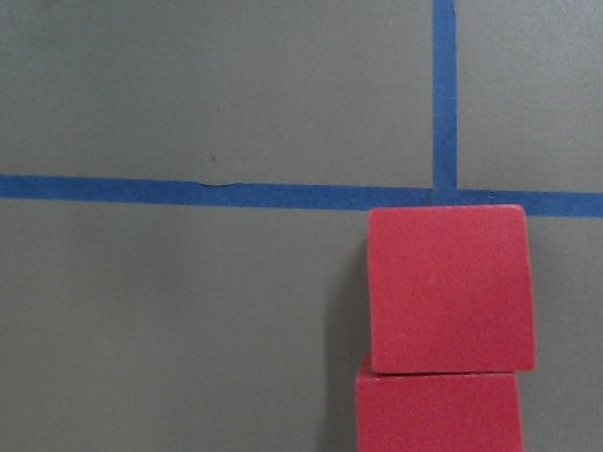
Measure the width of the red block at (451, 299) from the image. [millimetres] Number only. 50
